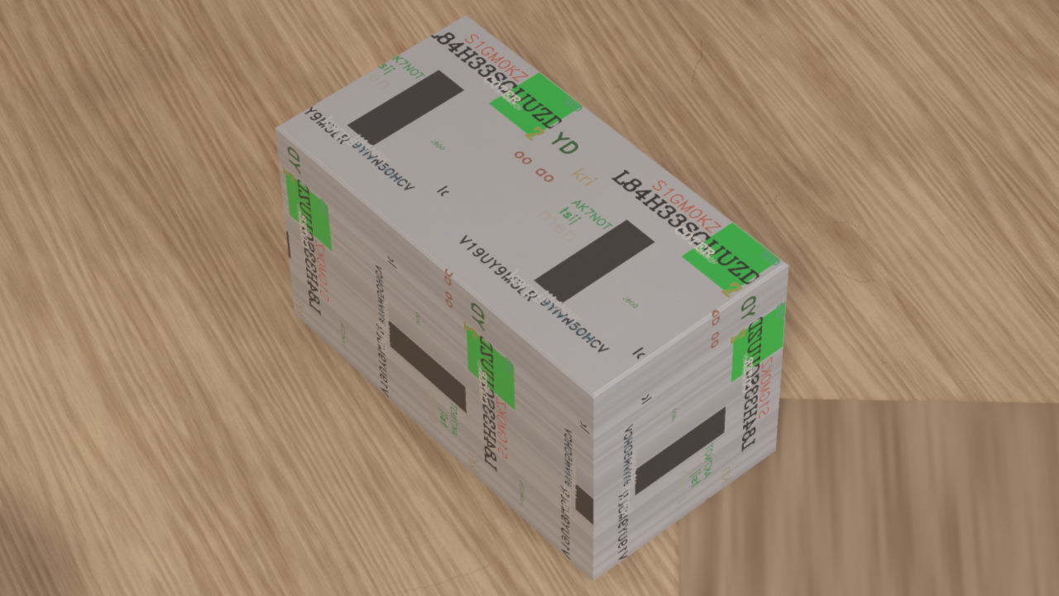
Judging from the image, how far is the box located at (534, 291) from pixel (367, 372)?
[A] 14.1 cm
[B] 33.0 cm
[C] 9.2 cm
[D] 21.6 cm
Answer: C
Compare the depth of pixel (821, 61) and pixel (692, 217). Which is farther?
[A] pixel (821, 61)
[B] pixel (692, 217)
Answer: A
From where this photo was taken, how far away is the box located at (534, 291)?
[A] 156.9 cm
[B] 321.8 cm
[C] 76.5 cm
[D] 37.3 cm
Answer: C
